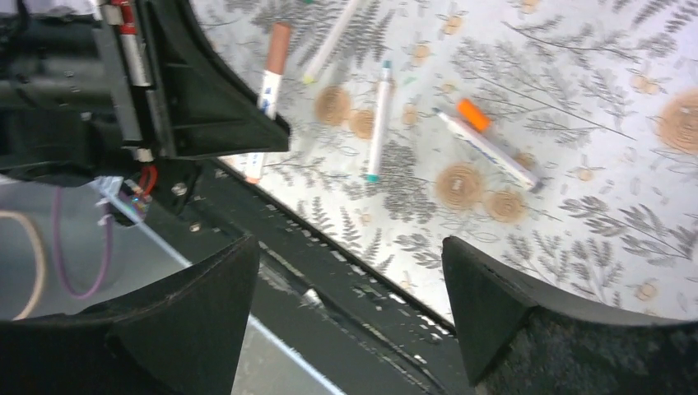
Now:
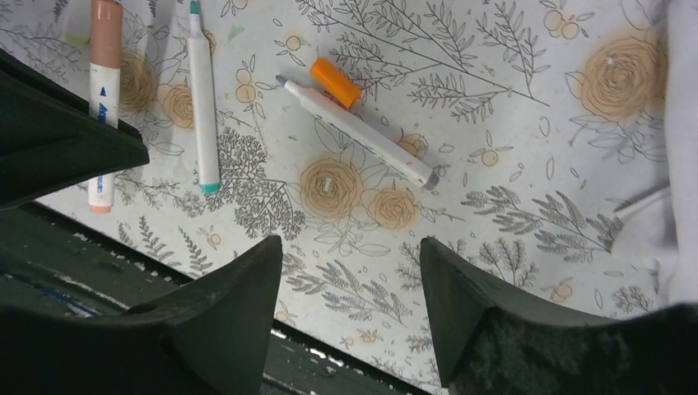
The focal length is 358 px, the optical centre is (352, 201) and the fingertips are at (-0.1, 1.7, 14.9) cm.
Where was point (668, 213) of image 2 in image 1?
out of view
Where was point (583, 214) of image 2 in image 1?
[665, 225]
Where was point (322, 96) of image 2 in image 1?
[463, 123]
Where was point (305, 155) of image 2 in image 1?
[444, 162]
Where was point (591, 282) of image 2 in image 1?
[674, 285]
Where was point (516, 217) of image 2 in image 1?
[605, 222]
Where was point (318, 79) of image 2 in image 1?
[462, 112]
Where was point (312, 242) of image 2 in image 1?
[438, 227]
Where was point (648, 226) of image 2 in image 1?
out of view
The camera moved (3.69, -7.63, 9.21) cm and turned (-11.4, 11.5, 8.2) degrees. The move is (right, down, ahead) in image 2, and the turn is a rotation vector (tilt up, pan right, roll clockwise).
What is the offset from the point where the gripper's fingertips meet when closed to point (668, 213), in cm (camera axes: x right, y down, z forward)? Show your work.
Match in image 1: out of view, so can't triangulate
Depth by eye ≈ 19.3 cm
Right of the camera ≈ 17.3 cm
Down from the camera ≈ 0.6 cm
Offset = (right, down, depth) - fingertips = (17.3, 0.6, 19.3) - (-0.1, 1.7, 14.9) = (17.4, -1.1, 4.4) cm
If I closed now, would that point be between the fingertips? no
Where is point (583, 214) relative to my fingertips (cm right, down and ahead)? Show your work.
Match in image 1: (665, 225)
Lens distortion: small
Without the rotation = (665, 225) rotated by (11.4, -11.5, -8.2) degrees = (555, 120)
Shift in y = 120 - 214 = -94 px
Pixels from centre = 120 - 201 = -81 px
Depth = (focal length * move down - pixels from centre * move ahead) / shift = (358 * (-7.63) - (-81) * 9.21) / (-94) = (-2731.54 - (-746.01)) / (-94) = -1985.53 / (-94) = 21.1 cm
Right of the camera ≈ 13.8 cm
Down from the camera ≈ 0.7 cm
Offset = (right, down, depth) - fingertips = (13.8, 0.7, 21.1) - (-0.1, 1.7, 14.9) = (13.9, -1.0, 6.2) cm
If I closed now, would that point be between the fingertips? no
